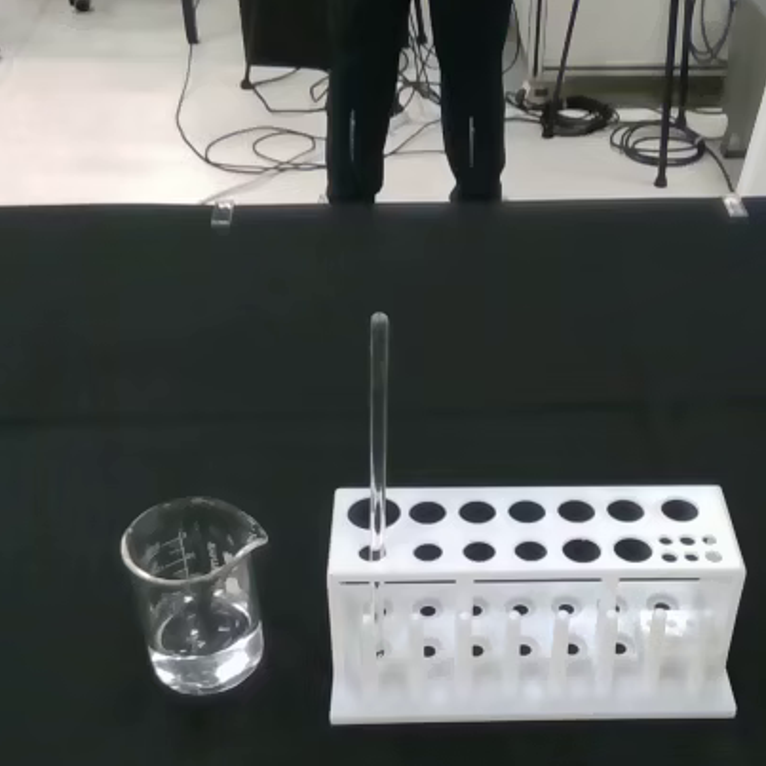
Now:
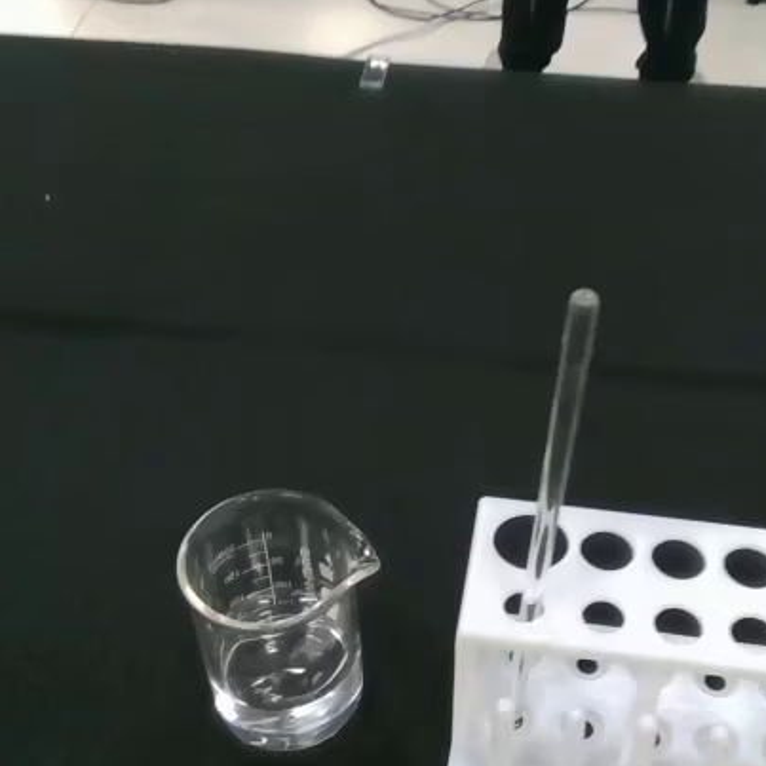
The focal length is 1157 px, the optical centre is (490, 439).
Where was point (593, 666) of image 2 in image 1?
[432, 611]
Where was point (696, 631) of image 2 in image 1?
[491, 554]
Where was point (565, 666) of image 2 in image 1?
[411, 612]
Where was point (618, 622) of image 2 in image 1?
[438, 554]
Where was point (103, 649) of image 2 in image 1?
[61, 645]
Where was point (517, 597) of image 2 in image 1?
[367, 548]
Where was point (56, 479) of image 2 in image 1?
[4, 535]
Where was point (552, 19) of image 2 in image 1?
[371, 164]
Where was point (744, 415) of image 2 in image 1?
[531, 434]
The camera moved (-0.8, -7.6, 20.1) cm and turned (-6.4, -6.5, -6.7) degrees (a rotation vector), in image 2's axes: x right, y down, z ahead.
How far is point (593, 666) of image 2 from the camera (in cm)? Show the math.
Match in image 1: (432, 611)
Lens distortion: small
Corrected for the turn = (432, 611) rotated by (6.4, 6.5, 6.7) degrees = (551, 480)
Parallax in y = 480 - 666 = -186 px
Pixels from centre = 480 - 439 = 41 px
Depth = (focal length × move down - pixels from centre × move ahead) / parallax = (1157 × (-7.6) - 41 × 20.1) / (-186) = (-8793.2 - 824.1) / (-186) = -9617.3 / (-186) = 51.7 cm
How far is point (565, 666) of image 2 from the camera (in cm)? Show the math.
Match in image 1: (411, 612)
Lens distortion: small
Corrected for the turn = (411, 612) rotated by (6.4, 6.5, 6.7) degrees = (530, 479)
Parallax in y = 479 - 666 = -187 px
Pixels from centre = 479 - 439 = 40 px
Depth = (focal length × move down - pixels from centre × move ahead) / parallax = (1157 × (-7.6) - 40 × 20.1) / (-187) = (-8793.2 - 804) / (-187) = -9597.2 / (-187) = 51.3 cm
